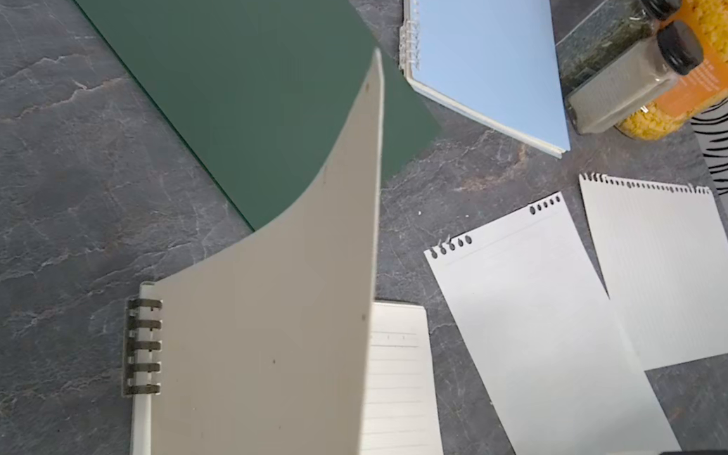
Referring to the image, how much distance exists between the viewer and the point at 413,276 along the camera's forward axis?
335 mm

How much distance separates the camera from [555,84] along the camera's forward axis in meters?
0.500

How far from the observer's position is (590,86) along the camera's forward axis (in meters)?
0.488

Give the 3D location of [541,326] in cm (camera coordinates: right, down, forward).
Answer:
(14.2, 7.7, 38.1)

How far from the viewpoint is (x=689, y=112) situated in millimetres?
514

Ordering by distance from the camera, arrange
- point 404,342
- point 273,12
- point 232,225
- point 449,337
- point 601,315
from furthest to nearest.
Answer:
point 601,315 → point 273,12 → point 449,337 → point 404,342 → point 232,225

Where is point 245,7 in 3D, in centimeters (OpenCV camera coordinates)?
(-8.4, -14.1, 34.4)

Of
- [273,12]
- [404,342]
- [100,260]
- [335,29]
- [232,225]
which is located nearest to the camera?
[100,260]

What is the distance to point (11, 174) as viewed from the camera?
0.763 feet

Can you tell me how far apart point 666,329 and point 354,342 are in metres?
0.481

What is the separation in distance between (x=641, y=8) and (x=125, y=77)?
0.434 meters

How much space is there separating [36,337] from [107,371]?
3.5 cm

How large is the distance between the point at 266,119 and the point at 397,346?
16.4 centimetres

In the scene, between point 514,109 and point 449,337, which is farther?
point 514,109

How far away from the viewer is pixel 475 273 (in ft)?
1.195

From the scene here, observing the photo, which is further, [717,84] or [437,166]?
[717,84]

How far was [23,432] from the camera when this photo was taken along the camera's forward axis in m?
0.195

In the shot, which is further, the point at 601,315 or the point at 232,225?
the point at 601,315

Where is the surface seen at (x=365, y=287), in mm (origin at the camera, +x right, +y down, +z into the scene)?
(0, 11, 89)

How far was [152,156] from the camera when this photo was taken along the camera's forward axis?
0.272 metres

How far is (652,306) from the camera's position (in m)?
0.465

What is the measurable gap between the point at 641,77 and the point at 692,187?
0.215 m

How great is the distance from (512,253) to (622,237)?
0.157 meters
